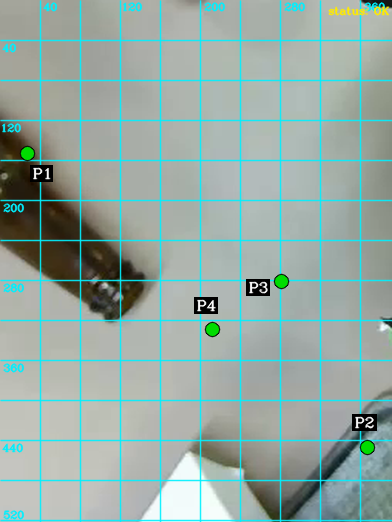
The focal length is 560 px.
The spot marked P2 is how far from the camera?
about 22.3 cm
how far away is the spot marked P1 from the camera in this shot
about 27.0 cm
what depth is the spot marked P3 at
about 24.3 cm
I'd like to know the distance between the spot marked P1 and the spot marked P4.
about 12.5 cm
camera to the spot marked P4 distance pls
about 25.1 cm
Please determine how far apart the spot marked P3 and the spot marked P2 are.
about 8.2 cm
